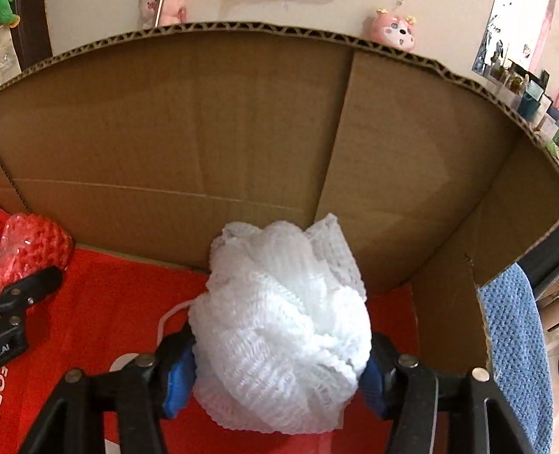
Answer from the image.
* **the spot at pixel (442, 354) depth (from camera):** 3.5in.
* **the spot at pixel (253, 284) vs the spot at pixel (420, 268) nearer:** The spot at pixel (253, 284).
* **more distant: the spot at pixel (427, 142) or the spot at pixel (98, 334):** The spot at pixel (98, 334).
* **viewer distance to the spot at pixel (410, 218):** 4.0in.
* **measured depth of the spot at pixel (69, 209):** 5.1in.
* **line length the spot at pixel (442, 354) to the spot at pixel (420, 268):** 2.0in.
